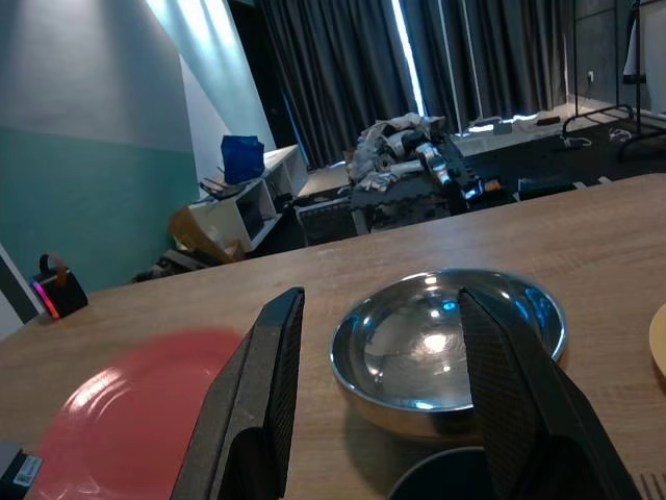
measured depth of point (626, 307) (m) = 0.359
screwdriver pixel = Not in frame
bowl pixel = (446, 345)
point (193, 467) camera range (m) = 0.062
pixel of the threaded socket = Not in the image
